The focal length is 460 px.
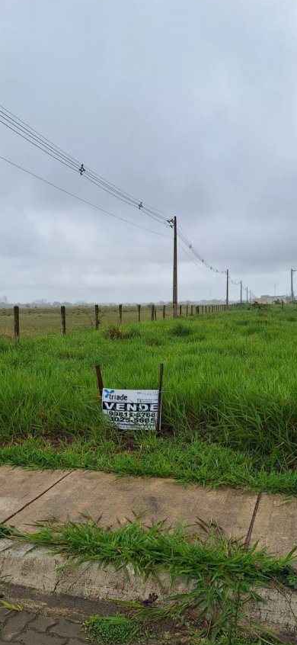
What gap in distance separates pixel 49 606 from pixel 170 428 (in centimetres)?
242

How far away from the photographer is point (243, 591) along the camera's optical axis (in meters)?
2.21

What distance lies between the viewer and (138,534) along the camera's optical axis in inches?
104

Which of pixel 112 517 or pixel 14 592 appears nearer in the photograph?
pixel 14 592

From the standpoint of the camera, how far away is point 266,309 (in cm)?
4149

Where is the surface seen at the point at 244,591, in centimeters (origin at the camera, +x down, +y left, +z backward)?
(129, -46, -221)

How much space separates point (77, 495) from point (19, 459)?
0.98 metres

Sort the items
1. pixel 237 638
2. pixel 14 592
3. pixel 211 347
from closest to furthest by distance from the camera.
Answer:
pixel 237 638
pixel 14 592
pixel 211 347

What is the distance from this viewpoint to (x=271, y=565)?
7.59ft

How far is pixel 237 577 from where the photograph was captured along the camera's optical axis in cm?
229

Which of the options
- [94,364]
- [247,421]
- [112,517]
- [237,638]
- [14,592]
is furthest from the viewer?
[94,364]

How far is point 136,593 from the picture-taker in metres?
2.32

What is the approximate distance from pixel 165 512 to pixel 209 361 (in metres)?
4.05

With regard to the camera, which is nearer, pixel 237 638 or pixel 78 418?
pixel 237 638

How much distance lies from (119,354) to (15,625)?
6129mm

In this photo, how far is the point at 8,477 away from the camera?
3720 mm

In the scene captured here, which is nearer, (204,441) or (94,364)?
(204,441)

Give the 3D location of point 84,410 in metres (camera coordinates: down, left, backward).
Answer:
(0.91, 0.65, -4.75)

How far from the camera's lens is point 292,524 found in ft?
9.14

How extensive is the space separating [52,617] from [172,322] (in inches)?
578

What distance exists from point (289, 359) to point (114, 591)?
5.24m

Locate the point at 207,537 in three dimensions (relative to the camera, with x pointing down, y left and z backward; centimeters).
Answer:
(123, -34, -263)

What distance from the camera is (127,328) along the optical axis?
13190mm
